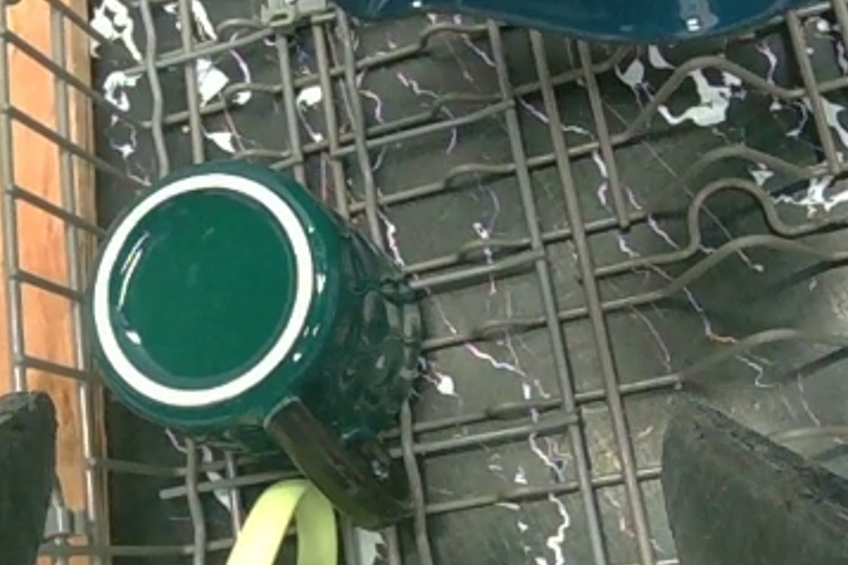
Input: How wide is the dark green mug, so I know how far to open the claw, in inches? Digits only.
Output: 2.8
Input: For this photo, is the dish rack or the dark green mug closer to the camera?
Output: dark green mug
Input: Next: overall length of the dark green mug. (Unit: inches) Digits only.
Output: 4.4
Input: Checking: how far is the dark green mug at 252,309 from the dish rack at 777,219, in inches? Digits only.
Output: 7.0
